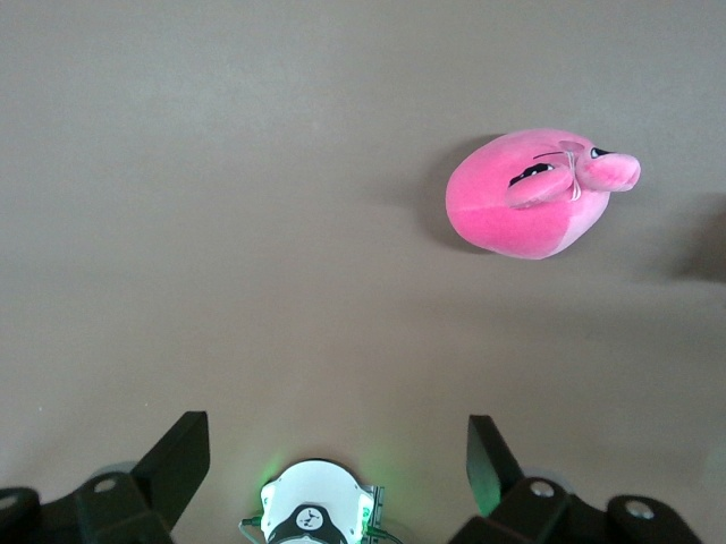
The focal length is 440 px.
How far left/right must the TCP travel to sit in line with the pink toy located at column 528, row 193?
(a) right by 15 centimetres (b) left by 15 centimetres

(a) right by 15 centimetres

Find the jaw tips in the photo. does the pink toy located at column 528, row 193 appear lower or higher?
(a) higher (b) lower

(a) higher

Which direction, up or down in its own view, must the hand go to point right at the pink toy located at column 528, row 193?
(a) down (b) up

(b) up

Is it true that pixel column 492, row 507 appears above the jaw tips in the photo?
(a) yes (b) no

(b) no

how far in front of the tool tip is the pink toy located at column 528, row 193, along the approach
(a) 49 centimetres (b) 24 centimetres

(b) 24 centimetres

